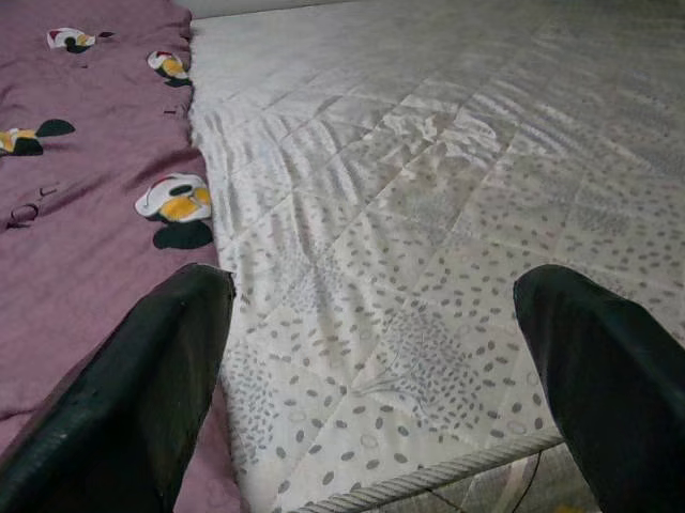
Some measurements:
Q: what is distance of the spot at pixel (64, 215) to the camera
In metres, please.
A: 0.453 m.
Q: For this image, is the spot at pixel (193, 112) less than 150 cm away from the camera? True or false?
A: True.
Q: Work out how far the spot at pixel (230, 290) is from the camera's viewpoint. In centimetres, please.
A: I'd say 10.2 cm.
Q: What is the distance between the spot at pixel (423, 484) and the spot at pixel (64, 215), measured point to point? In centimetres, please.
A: I get 43.0 cm.
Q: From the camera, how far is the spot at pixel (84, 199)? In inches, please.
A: Looks like 18.6 in.
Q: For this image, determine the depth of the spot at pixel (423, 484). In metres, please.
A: The depth is 0.258 m.
